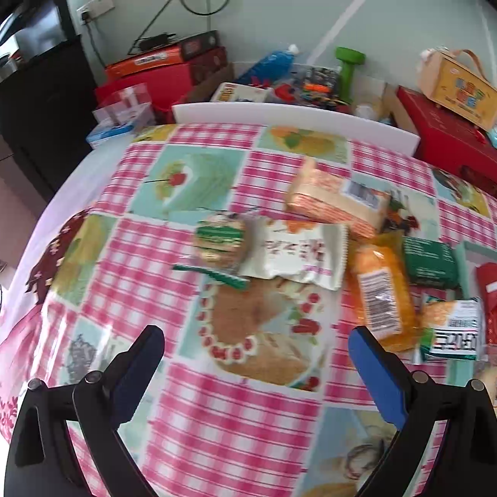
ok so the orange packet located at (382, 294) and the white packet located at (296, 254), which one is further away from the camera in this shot white packet
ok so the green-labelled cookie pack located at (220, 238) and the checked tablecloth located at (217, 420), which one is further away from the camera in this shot green-labelled cookie pack
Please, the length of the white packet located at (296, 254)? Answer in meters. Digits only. 0.083
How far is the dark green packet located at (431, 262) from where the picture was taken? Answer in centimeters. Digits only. 17.5
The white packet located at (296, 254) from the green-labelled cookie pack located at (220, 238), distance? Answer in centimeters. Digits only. 6.5
